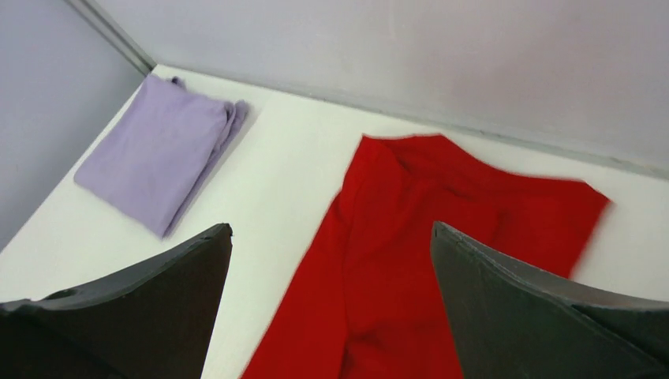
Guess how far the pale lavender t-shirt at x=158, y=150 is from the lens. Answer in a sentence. In camera coordinates, the pale lavender t-shirt at x=158, y=150 has a depth of 51 cm.
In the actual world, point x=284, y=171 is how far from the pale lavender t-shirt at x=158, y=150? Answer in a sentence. As the crow flies, point x=284, y=171 to the pale lavender t-shirt at x=158, y=150 is 21 cm.
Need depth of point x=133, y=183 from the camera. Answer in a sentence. The z-distance from the camera to point x=133, y=183 is 49 cm.
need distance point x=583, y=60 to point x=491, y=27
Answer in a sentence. distance from point x=583, y=60 to point x=491, y=27 is roughly 7 cm
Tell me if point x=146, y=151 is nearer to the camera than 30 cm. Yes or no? No
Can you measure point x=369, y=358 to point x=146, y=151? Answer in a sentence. The distance from point x=369, y=358 to point x=146, y=151 is 43 cm.
